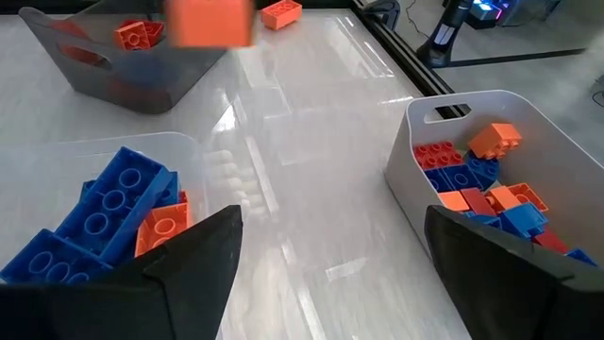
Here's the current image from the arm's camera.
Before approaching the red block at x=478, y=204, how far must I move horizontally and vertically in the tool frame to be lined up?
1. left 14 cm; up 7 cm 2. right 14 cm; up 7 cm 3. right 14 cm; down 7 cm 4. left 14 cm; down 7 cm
3.
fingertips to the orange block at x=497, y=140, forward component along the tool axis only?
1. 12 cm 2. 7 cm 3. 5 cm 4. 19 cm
4.
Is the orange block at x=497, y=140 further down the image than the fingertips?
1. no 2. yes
1.
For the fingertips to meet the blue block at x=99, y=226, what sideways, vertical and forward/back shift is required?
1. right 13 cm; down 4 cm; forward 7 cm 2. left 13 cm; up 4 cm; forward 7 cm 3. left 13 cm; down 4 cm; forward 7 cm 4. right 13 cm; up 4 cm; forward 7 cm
3.
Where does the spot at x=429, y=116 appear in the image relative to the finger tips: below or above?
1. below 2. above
2.
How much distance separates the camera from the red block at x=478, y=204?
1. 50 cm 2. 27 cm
2.
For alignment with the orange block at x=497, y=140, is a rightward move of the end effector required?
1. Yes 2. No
1.
